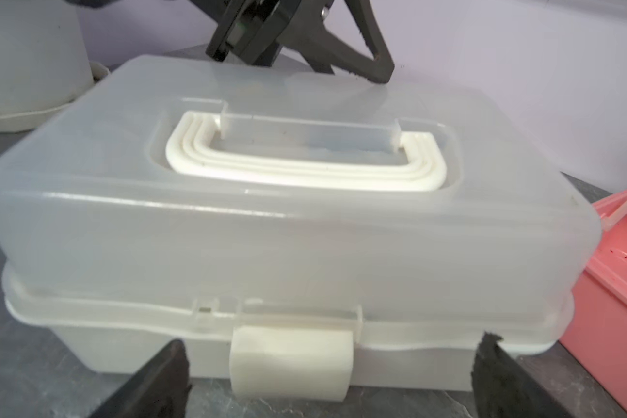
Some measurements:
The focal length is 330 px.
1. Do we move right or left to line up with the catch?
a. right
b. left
b. left
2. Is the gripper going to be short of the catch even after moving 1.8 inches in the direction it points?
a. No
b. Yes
a. No
